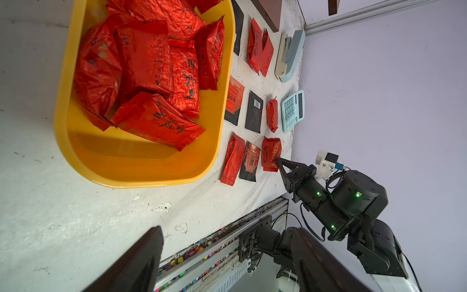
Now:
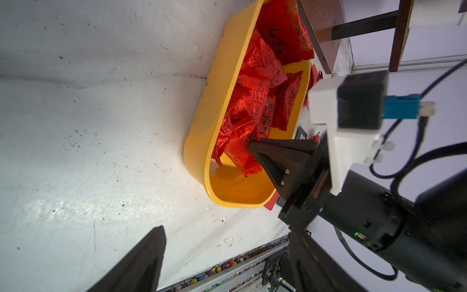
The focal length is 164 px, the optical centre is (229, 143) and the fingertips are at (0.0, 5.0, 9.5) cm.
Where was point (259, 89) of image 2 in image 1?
[156, 44]
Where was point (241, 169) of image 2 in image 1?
[168, 145]
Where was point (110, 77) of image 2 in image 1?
out of view
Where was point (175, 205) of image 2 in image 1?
[76, 202]
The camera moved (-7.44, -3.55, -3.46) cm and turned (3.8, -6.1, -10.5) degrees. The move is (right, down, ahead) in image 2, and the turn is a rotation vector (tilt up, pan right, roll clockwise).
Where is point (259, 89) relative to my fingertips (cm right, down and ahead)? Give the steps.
In image 1: (156, 44)
Lens distortion: small
With the camera's turn undone = (156, 44) rotated by (-3.8, 6.1, 10.5) degrees = (195, 52)
Disparity in x = 195 - 259 = -64 px
Pixels from centre = 195 - 229 = -34 px
Depth = (focal length × move right - pixels from centre × move ahead) / disparity = (164 × (-7.44) - (-34) × (-3.46)) / (-64) = (-1220.16 - 117.64) / (-64) = -1337.8 / (-64) = 20.9 cm
Right of the camera ≈ 3.9 cm
Down from the camera ≈ -6.5 cm
Offset = (right, down, depth) - fingertips = (3.9, -6.5, 20.9) - (0.0, 5.0, 9.5) = (3.9, -11.5, 11.4) cm
Would the fingertips close on that exact spot? no
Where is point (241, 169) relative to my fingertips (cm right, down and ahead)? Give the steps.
In image 1: (168, 145)
Lens distortion: small
With the camera's turn undone = (168, 145) rotated by (-3.8, 6.1, 10.5) degrees = (187, 146)
Disparity in x = 187 - 241 = -54 px
Pixels from centre = 187 - 229 = -42 px
Depth = (focal length × move right - pixels from centre × move ahead) / disparity = (164 × (-7.44) - (-42) × (-3.46)) / (-54) = (-1220.16 - 145.32) / (-54) = -1365.48 / (-54) = 25.3 cm
Right of the camera ≈ 1.8 cm
Down from the camera ≈ 3.7 cm
Offset = (right, down, depth) - fingertips = (1.8, 3.7, 25.3) - (0.0, 5.0, 9.5) = (1.8, -1.3, 15.8) cm
Would the fingertips close on that exact spot? no
